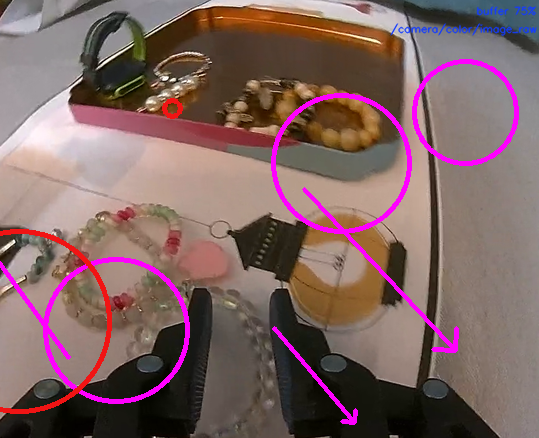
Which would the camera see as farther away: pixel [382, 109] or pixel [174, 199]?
pixel [382, 109]
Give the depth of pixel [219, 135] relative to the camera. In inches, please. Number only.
7.4
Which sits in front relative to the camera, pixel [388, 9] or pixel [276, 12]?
pixel [276, 12]
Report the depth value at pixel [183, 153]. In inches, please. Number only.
7.7
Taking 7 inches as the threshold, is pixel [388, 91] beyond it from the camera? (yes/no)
Yes
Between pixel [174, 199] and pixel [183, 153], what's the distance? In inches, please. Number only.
1.5
